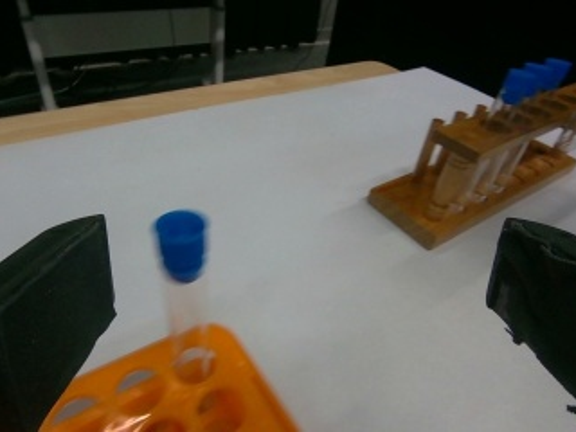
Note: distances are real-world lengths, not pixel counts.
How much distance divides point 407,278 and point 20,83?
2.124 metres

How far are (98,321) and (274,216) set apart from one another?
232mm

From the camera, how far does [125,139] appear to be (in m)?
0.365

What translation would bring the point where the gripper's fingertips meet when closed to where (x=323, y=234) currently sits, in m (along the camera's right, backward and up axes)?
(0.024, -0.185, -0.007)

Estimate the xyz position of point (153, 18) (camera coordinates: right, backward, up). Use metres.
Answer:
(-0.565, -1.605, 0.830)

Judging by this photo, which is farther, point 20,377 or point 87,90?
point 87,90

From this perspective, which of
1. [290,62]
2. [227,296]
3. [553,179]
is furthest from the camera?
[290,62]

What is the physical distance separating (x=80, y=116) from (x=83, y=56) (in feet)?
5.934

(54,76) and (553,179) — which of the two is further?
(54,76)

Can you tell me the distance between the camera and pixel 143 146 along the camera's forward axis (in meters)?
0.360

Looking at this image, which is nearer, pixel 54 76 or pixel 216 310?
pixel 216 310

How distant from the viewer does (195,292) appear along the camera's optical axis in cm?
12.8

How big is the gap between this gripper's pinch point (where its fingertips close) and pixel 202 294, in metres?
0.041

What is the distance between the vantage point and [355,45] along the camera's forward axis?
1.461m

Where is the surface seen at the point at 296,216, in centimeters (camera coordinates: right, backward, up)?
(0.6, -31.2, -0.1)

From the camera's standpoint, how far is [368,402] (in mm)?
205

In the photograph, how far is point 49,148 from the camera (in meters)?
0.339

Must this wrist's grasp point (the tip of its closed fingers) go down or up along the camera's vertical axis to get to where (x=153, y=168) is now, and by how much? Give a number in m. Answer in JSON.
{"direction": "up", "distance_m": 0.050}

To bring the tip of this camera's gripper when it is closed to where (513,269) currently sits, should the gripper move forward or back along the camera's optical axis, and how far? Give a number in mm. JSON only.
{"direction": "back", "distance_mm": 34}

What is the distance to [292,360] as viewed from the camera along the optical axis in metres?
0.216

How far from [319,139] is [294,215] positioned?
0.131 m

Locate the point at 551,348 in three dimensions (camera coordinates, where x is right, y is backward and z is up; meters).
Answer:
(0.048, -0.074, -0.024)

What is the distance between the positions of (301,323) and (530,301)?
0.170 metres

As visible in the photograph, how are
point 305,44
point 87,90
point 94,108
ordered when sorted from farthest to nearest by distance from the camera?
point 305,44 → point 87,90 → point 94,108

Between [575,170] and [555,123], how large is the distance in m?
0.165

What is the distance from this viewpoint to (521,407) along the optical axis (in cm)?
21.5

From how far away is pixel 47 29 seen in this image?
1400 mm
